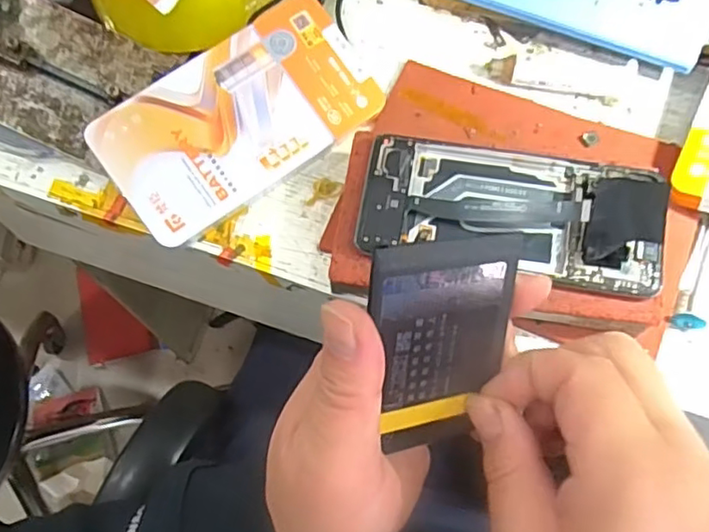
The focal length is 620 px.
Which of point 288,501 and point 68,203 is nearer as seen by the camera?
point 288,501

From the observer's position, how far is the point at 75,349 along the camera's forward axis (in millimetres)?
1169

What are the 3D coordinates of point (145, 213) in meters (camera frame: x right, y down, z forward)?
(-0.124, -0.031, 0.364)

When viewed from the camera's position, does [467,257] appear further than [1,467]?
No

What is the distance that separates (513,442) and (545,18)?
0.991ft

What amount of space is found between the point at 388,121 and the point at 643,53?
168 mm

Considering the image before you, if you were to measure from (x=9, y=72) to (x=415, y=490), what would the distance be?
36.1 cm

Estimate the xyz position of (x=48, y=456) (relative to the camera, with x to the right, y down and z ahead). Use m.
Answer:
(-0.529, 0.330, 1.024)

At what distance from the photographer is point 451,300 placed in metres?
0.228

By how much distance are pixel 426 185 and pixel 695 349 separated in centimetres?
17.9

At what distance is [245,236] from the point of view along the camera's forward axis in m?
0.386

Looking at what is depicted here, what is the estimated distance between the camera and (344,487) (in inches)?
8.04

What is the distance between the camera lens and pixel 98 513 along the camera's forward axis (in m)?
0.269

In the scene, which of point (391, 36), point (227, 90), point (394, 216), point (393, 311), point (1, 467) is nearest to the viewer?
point (393, 311)

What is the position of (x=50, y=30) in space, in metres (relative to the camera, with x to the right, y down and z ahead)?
(-0.202, -0.155, 0.413)

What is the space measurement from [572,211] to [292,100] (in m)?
0.180

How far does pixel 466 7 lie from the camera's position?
1.475 feet

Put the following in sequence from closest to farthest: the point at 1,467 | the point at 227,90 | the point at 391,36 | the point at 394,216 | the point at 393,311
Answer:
1. the point at 393,311
2. the point at 394,216
3. the point at 227,90
4. the point at 391,36
5. the point at 1,467

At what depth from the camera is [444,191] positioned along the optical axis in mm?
358

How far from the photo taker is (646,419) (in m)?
0.211

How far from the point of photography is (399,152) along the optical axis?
36.2cm

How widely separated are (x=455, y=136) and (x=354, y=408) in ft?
0.819
